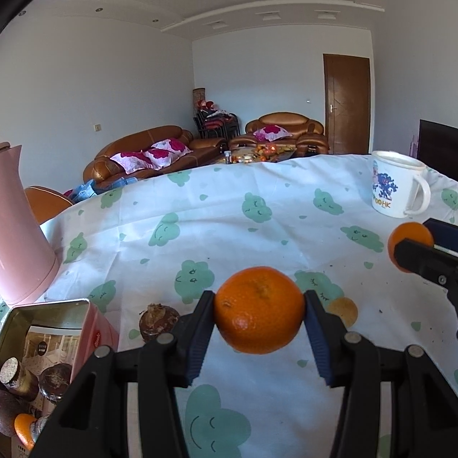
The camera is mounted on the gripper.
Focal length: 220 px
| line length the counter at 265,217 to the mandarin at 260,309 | 0.249 m. |
